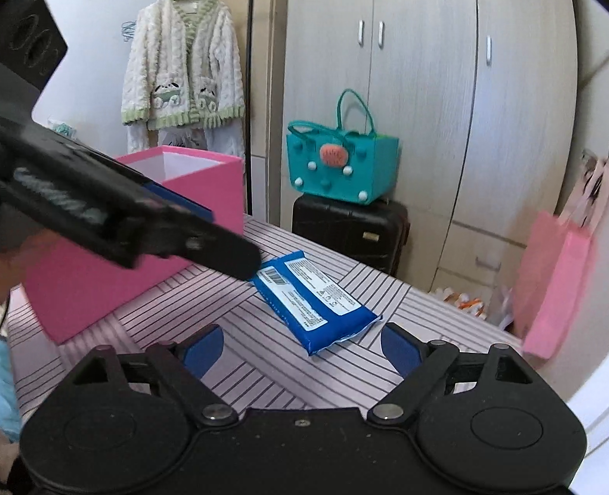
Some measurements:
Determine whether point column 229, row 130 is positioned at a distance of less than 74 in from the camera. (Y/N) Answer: Y.
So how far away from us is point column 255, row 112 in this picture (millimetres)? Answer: About 1270 mm.
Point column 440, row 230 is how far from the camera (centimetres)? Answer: About 92 cm.
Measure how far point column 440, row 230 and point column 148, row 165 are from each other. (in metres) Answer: About 0.89 m.
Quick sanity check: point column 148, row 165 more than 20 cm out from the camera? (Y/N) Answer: Y.
